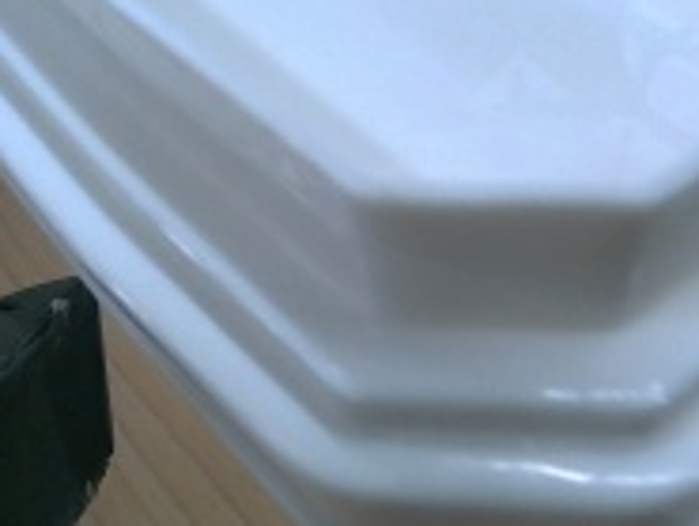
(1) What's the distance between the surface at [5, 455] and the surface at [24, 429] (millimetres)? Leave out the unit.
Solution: 3
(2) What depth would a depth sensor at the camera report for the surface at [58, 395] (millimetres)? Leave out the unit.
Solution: 80
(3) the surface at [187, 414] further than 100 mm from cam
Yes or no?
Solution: yes
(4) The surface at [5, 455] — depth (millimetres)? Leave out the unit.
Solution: 71
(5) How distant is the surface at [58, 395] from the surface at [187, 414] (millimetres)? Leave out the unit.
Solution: 113
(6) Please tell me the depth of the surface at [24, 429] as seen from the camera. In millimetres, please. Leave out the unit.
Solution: 74
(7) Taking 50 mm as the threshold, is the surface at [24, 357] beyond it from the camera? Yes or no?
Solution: yes
